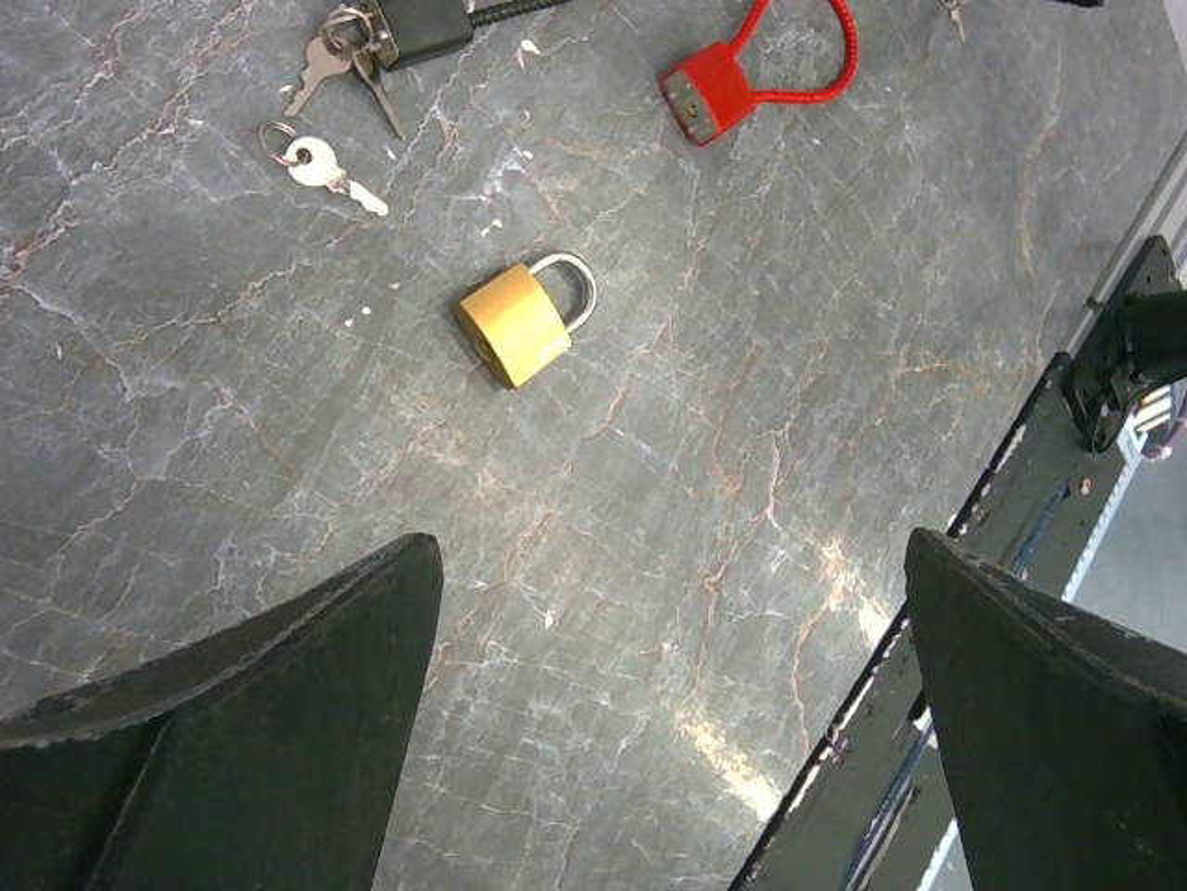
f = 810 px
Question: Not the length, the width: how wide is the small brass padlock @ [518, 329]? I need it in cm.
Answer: Around 3.5 cm, I'd say.

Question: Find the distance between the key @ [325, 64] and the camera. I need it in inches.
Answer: The depth is 10.3 in.

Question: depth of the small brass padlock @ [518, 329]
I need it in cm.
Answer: 28.8 cm or so.

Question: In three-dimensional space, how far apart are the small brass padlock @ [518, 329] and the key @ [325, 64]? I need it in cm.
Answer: That's roughly 10.5 cm.

